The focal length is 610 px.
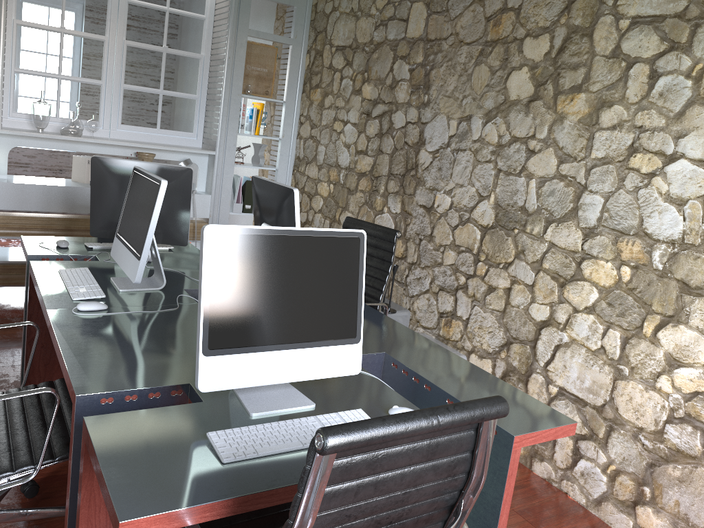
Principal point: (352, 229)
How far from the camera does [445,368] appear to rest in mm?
2098

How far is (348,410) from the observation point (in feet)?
5.53

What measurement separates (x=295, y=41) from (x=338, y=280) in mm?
3698

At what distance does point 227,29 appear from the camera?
4682 mm

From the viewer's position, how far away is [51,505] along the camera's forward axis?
224 centimetres

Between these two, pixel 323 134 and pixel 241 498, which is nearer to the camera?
pixel 241 498

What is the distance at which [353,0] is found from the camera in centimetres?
445

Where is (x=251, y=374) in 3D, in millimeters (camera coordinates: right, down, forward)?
(-261, 374, 1576)

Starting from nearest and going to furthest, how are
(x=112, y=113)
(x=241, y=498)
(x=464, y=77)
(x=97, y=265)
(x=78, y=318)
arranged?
1. (x=241, y=498)
2. (x=78, y=318)
3. (x=97, y=265)
4. (x=464, y=77)
5. (x=112, y=113)

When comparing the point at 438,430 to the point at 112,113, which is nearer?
the point at 438,430

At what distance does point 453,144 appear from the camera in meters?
3.49

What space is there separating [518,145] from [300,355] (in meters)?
1.90

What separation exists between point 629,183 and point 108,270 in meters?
2.31

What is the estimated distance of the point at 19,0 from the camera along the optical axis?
4238mm

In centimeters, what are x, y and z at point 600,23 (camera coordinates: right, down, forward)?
(110, -91, 270)

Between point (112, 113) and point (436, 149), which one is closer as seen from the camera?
point (436, 149)

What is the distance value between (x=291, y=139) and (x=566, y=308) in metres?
2.98

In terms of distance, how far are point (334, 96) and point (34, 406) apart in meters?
3.22

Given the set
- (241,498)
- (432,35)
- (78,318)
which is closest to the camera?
(241,498)

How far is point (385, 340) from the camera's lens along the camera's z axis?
2.31 meters

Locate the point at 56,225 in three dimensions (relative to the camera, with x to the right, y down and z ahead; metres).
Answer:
(-2.09, -0.03, 4.30)

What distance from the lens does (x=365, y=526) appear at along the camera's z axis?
3.71ft

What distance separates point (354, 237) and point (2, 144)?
3.52 m
